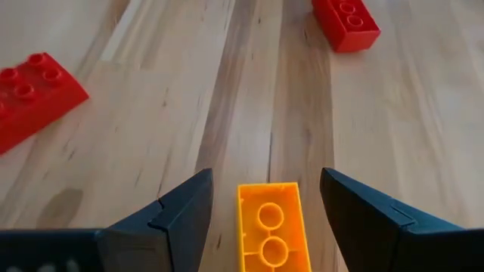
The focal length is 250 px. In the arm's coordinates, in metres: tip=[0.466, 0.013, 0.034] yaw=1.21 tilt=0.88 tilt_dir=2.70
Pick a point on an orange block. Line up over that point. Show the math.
Orange block: pixel (273, 245)
Spot straight below the gripper: (263, 191)
Error right in the image ≈ 0.004 m
Error up in the image ≈ -0.025 m
Image right, in the arm's axes = (cos(yaw), sin(yaw)) = (cos(1.21), sin(1.21)) = (0.353, 0.936)
Image up, in the arm's axes = (-sin(yaw), cos(yaw)) = (-0.936, 0.353)
Move = error right × image right + error up × image up = 0.004 × (0.353, 0.936) + (-0.025) × (-0.936, 0.353) = (0.025, -0.005) m
Target = tip + move = (0.466, 0.013) + (0.025, -0.005) = (0.491, 0.008) m
Distance to move = √(0.025² + (-0.005)²) = 0.025 m
Lined up already (within 0.02 m)? 0.025 ≥ 0.02, so no
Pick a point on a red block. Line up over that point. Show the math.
Red block: pixel (41, 91)
Spot straight below the gripper: (263, 191)
Error right in the image ≈ -0.128 m
Error up in the image ≈ 0.054 m
Image right, in the arm's axes = (cos(yaw), sin(yaw)) = (cos(1.21), sin(1.21)) = (0.353, 0.936)
Image up, in the arm's axes = (-sin(yaw), cos(yaw)) = (-0.936, 0.353)
Move = error right × image right + error up × image up = -0.128 × (0.353, 0.936) + 0.054 × (-0.936, 0.353) = (-0.096, -0.101) m
Target = tip + move = (0.466, 0.013) + (-0.096, -0.101) = (0.370, -0.088) m
Distance to move = √((-0.096)² + (-0.101)²) = 0.139 m
Lined up already (within 0.02 m)? 0.139 ≥ 0.02, so no
